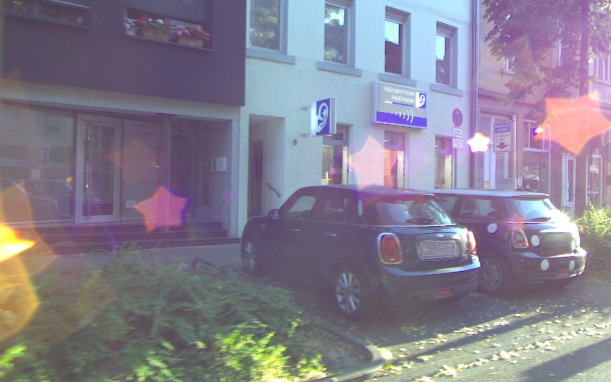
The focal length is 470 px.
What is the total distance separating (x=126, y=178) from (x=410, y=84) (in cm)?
845

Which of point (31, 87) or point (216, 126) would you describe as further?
point (216, 126)

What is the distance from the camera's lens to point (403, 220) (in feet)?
17.3

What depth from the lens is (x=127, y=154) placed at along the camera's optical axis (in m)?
11.1

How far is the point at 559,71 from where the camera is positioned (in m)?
9.16

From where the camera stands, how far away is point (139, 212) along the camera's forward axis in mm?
11290

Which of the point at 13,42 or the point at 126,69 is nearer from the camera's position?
the point at 13,42

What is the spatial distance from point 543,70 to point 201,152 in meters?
8.29

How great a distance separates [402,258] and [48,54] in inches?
292

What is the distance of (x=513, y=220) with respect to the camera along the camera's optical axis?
639cm

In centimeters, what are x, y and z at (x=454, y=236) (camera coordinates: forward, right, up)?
(531, 168, -49)

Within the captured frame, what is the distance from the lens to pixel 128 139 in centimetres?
1105

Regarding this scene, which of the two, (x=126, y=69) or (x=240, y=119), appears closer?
(x=126, y=69)

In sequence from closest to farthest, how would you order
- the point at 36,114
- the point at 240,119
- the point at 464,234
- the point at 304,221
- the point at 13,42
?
the point at 464,234
the point at 304,221
the point at 13,42
the point at 36,114
the point at 240,119

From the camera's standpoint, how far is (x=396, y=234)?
505 centimetres

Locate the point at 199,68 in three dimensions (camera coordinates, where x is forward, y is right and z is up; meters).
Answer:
(10.04, -2.32, 2.55)

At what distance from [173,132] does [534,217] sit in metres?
8.77

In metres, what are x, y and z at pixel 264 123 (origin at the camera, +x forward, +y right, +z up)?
(12.22, -1.09, 1.71)

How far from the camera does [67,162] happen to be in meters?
9.50

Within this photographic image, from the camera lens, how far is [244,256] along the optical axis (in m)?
7.51

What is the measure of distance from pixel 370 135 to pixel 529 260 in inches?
288

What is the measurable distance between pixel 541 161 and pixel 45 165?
1723 cm

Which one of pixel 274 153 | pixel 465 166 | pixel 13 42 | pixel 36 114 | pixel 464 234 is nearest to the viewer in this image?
pixel 464 234
